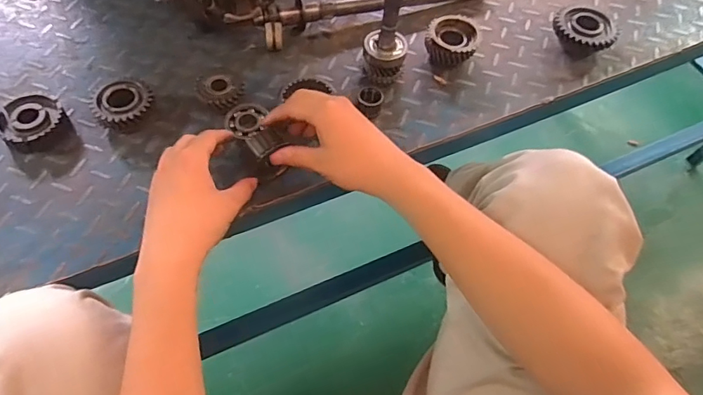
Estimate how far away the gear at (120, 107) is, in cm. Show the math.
Edge pixels: (94, 103), (153, 103)
True size ≈ 6.8 cm
Size in pixels = 153 - 94 = 59 px
Focal length ≈ 470 px
Depth = focal length * true size / size in pixels = 470 * 6.8 / 59 = 54.2 cm
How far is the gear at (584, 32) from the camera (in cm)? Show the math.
Edge pixels: (553, 32), (617, 32)
True size ≈ 8.4 cm
Size in pixels = 617 - 553 = 64 px
Depth = focal length * true size / size in pixels = 470 * 8.4 / 64 = 61.7 cm
